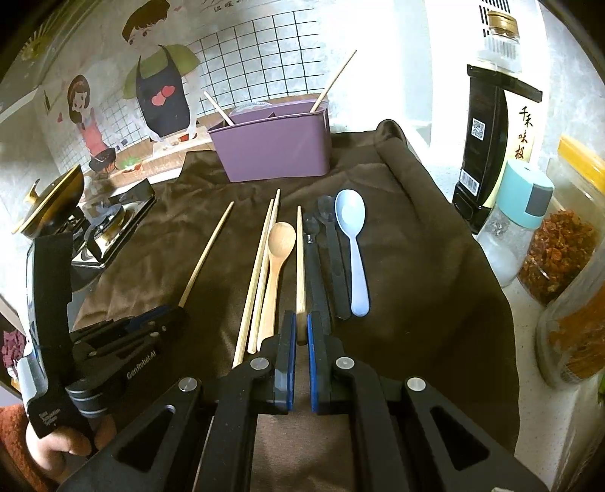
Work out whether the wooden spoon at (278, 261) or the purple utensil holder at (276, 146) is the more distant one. The farther one is the purple utensil holder.
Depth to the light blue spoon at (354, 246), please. 22.6 cm or so.
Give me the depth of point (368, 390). Close to 6.4 cm.
